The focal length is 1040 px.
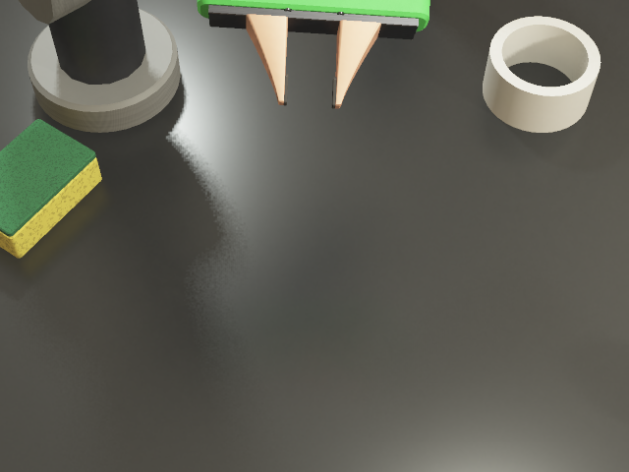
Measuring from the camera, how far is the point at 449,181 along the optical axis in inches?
35.04

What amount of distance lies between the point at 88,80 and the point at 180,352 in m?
0.263

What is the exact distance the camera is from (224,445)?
75.2 cm

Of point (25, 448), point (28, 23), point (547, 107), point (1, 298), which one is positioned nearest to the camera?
point (25, 448)

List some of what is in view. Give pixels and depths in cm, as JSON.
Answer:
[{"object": "sponge", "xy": [28, 187], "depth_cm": 83.7}]

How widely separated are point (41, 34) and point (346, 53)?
0.387m

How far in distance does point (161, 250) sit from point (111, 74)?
16.6cm

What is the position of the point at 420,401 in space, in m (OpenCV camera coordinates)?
(0.079, 0.123, 0.772)

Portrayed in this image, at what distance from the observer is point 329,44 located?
98.2 centimetres

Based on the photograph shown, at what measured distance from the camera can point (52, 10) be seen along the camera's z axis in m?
0.787

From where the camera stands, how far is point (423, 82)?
95.5 centimetres

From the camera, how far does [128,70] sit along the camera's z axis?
904 mm

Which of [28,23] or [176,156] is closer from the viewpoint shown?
[176,156]

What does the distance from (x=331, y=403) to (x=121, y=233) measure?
0.755 ft

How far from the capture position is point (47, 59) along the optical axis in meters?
0.920

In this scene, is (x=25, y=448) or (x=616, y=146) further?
(x=616, y=146)

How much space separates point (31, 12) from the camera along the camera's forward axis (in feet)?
2.728

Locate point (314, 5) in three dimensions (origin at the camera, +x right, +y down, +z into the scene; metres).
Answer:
(0.000, -0.147, 0.664)
